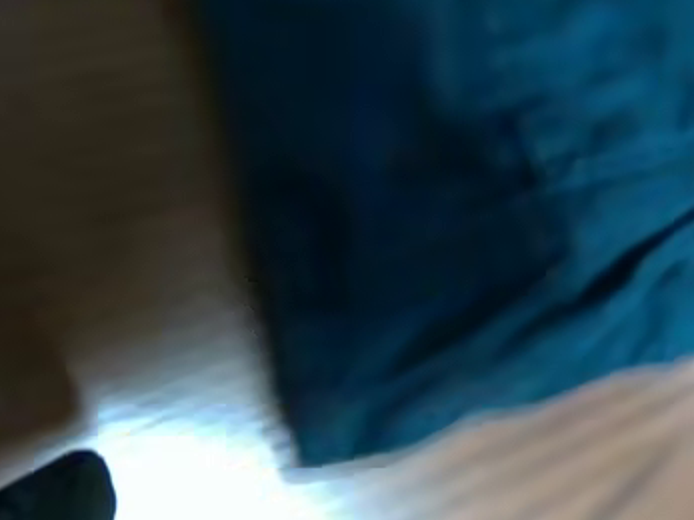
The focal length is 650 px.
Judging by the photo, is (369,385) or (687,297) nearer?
(369,385)

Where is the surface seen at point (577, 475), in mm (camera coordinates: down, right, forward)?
(55, 59, 162)

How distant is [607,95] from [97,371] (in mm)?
123

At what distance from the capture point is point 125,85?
0.361ft

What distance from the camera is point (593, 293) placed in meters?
0.153

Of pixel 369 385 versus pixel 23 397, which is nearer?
pixel 23 397

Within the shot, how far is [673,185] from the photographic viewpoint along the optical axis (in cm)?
15.9

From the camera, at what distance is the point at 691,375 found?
175 millimetres

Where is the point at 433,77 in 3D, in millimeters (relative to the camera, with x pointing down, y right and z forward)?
(-37, 17, 129)

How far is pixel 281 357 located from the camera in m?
0.126

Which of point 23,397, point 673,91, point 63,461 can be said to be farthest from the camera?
point 673,91

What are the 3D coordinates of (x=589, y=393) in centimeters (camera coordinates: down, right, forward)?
(3.4, 6.2, 15.9)

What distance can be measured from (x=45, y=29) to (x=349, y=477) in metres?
0.098

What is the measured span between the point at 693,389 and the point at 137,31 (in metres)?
0.166

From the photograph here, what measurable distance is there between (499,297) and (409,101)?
0.047 meters

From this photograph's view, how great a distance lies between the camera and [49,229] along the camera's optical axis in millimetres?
109

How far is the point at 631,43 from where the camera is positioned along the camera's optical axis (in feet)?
0.485

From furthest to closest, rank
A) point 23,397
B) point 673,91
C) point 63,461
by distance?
point 673,91 > point 23,397 > point 63,461

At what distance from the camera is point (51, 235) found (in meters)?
0.109

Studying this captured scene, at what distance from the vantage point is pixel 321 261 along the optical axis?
12.5 centimetres

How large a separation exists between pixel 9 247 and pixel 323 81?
5.9cm

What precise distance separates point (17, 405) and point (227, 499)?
0.040m

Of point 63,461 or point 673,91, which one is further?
point 673,91
